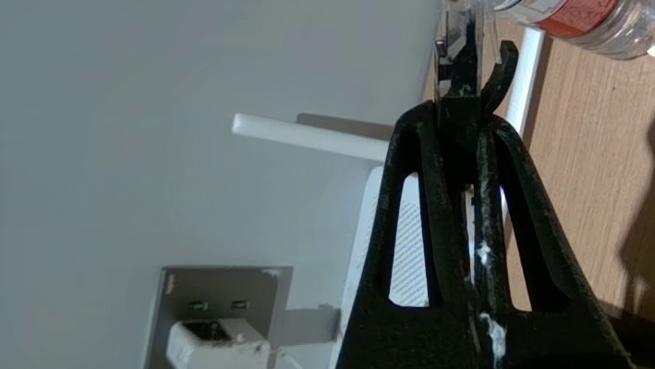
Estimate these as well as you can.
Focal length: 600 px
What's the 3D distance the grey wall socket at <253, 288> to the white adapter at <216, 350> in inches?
2.5 inches

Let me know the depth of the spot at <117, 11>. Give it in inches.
15.6 inches

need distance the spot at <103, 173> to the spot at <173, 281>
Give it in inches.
3.7 inches

